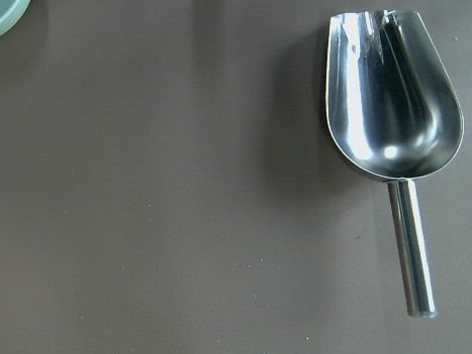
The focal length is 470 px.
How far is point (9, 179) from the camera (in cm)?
39.8
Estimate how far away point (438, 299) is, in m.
0.37
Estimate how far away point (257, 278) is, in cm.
37.8
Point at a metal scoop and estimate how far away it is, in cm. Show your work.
Position in the image: (393, 100)
Edge pixels: (366, 173), (463, 133)
Size in pixels = sqrt((463 - 366)^2 + (173 - 133)^2) = 105 px
True size ≈ 7.4 cm
Depth = focal length * true size / size in pixels = 470 * 7.4 / 105 = 33.1 cm
